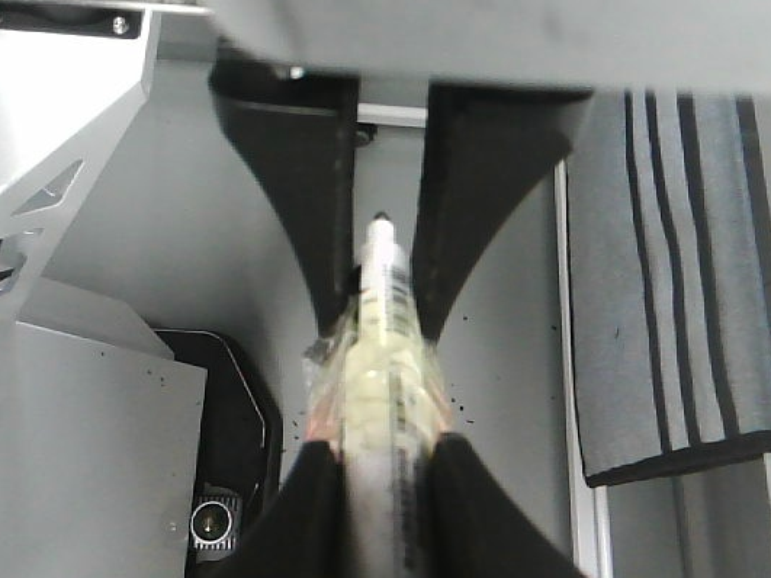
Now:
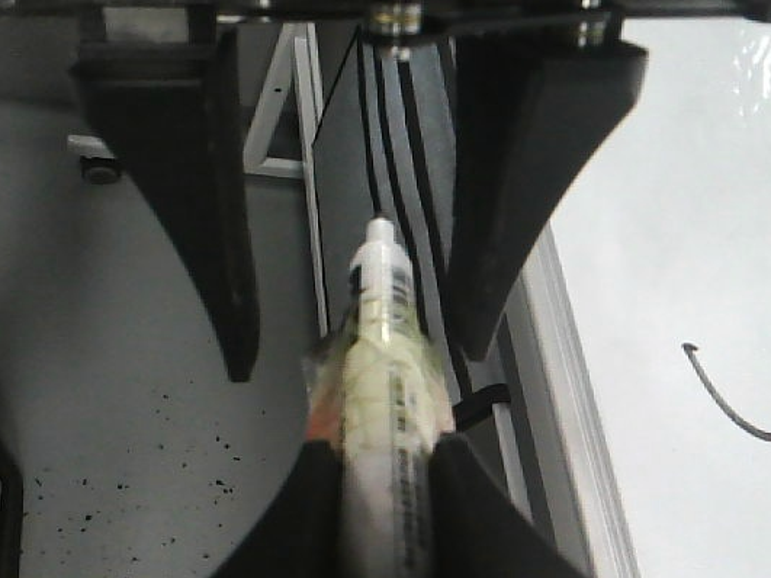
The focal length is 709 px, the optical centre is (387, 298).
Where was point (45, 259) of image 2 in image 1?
hidden
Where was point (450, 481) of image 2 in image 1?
on the gripper
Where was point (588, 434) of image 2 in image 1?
out of view
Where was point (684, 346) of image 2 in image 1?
out of view
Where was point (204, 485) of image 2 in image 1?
hidden
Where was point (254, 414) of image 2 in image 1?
[488, 377]
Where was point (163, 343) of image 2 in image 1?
hidden
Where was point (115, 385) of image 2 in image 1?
hidden
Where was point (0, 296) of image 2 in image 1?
[267, 252]
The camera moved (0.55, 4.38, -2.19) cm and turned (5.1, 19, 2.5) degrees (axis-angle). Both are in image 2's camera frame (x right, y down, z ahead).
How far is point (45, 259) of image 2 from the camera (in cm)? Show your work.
Match in image 1: hidden, so can't triangulate
Depth: about 112.0 cm
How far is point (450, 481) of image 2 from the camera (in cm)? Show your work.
Match in image 1: it moves with the camera, so can't triangulate
Depth: about 9.7 cm
